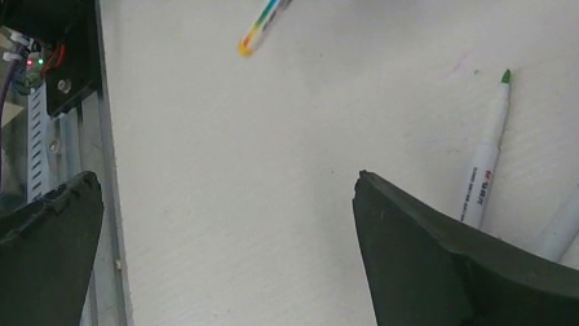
<question>What's the distance to the pen located at [477, 190] from the camera position? Answer in mm. Roughly is fine. Digits only.</question>
<answer>220</answer>
<question>left or right of the jaws: the pen located at [477, 190]</question>
<answer>right</answer>
